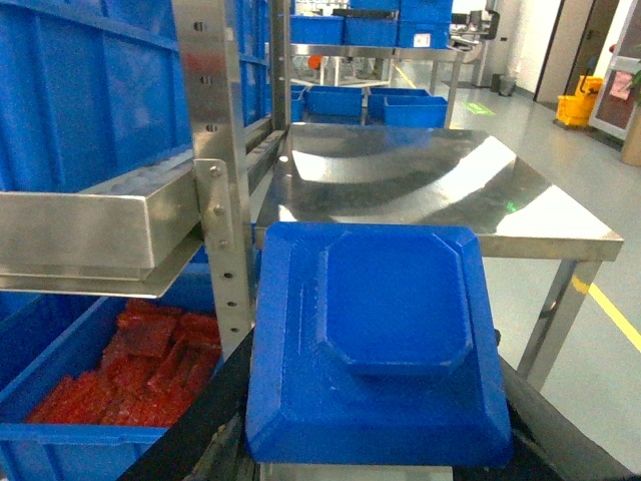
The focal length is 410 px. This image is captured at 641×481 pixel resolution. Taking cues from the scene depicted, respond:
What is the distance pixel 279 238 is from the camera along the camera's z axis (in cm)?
7.5

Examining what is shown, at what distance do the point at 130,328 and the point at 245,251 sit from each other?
1.914 ft

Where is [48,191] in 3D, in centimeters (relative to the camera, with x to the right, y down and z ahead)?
(-25.8, -5.4, 36.9)

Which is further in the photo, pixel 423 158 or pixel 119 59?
pixel 423 158

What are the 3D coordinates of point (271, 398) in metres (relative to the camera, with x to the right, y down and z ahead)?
(-0.009, 0.023, 0.062)

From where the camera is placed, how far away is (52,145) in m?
0.364

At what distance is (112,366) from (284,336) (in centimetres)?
89.9

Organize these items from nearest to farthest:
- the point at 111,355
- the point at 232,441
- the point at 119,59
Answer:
the point at 232,441, the point at 119,59, the point at 111,355

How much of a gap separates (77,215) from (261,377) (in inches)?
13.91

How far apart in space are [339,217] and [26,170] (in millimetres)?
402

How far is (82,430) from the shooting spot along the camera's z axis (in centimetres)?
59.3

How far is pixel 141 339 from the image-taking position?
0.913 m

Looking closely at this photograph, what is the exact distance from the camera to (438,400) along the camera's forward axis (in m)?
0.063

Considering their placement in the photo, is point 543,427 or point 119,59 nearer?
point 543,427

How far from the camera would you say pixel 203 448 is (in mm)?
57

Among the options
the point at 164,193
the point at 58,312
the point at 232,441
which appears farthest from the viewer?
the point at 58,312

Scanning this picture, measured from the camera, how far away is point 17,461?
0.632 m

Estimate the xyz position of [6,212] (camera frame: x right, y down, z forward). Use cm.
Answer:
(-27.6, -3.2, 34.4)

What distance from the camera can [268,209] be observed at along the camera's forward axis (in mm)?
649

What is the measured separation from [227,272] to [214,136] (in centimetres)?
18.3

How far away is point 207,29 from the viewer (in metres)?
0.395

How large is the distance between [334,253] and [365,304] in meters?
0.011

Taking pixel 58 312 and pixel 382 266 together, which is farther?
pixel 58 312
